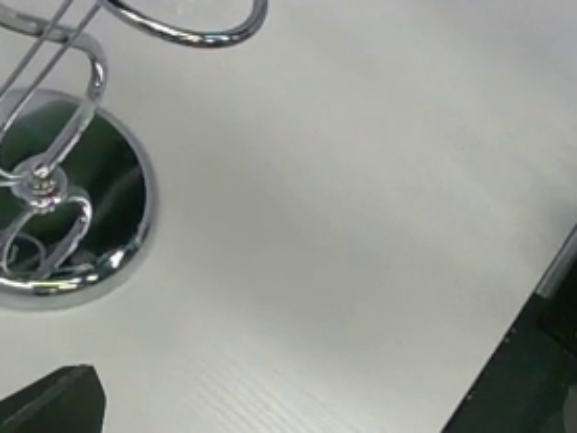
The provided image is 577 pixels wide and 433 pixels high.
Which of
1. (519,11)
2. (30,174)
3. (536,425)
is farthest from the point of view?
(519,11)

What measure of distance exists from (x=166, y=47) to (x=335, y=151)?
0.143 meters

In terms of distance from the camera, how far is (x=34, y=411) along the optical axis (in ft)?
0.396

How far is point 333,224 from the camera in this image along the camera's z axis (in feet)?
1.887

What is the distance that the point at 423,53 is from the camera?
672 mm

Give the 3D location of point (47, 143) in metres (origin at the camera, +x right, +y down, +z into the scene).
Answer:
(-0.150, -0.045, 0.521)

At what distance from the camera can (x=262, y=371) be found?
51.2 centimetres

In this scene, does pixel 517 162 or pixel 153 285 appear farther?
pixel 517 162

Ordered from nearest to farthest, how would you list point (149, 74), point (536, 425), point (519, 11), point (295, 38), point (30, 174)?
1. point (30, 174)
2. point (536, 425)
3. point (149, 74)
4. point (295, 38)
5. point (519, 11)

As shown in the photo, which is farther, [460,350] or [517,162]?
[517,162]

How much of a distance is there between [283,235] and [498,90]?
0.794 ft

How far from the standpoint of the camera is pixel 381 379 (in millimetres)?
532

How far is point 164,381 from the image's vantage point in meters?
0.492

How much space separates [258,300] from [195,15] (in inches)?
8.93

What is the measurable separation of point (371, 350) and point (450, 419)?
7.1 cm

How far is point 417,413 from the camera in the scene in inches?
20.79

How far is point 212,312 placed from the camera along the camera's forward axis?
52.1 centimetres

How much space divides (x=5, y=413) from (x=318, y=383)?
413 millimetres

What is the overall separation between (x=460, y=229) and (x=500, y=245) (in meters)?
0.034

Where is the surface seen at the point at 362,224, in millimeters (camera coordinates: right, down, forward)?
(53, 7, 582)

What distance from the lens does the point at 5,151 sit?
20.13 inches

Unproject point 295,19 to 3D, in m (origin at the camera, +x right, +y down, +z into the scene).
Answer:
(0.006, -0.151, 0.649)
